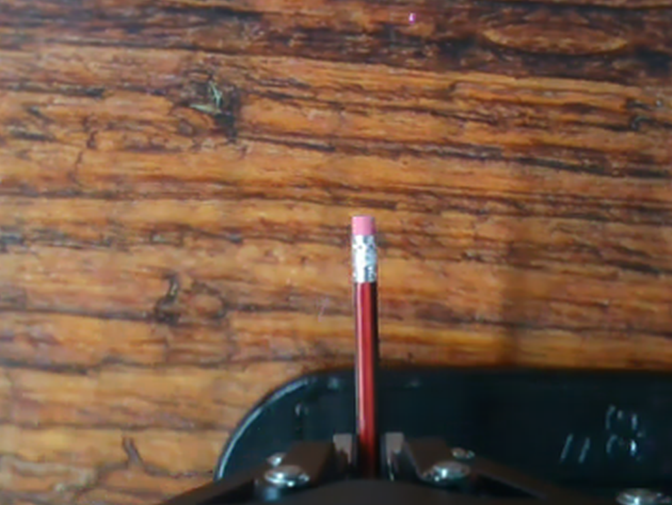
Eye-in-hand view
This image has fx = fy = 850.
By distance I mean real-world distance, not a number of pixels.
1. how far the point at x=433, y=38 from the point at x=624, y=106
76 mm
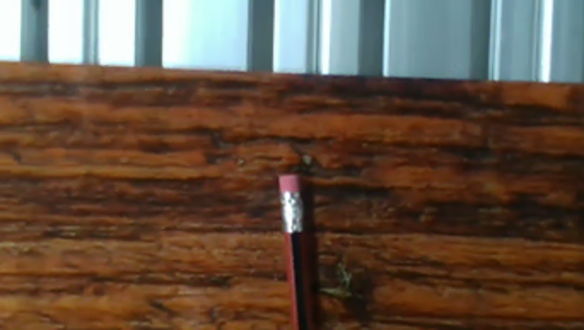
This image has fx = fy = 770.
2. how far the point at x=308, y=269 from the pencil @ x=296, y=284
7 mm
